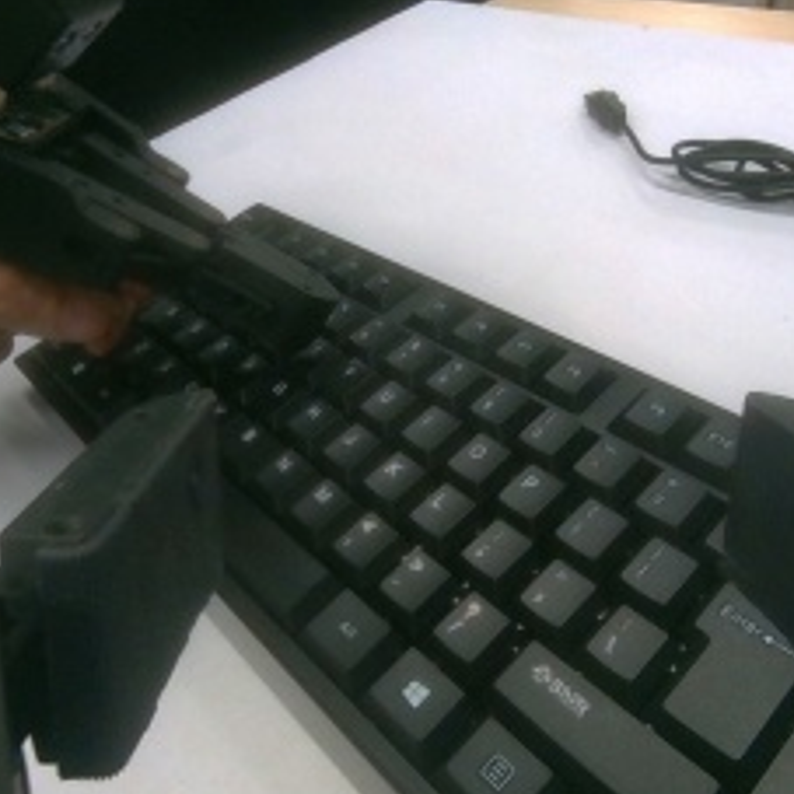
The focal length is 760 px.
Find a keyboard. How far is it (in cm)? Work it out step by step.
Location: (480, 585)
Opposite edges: (343, 727), (706, 404)
Apparent span = sqrt((706 - 343)^2 + (727 - 404)^2) = 486 px
Actual span ≈ 12.4 cm
Distance = focal length * actual span / apparent span = 760 * 12.4 / 486 = 19.4 cm
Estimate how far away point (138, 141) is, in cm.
23.9
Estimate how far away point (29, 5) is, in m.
0.187
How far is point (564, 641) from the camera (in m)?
0.168
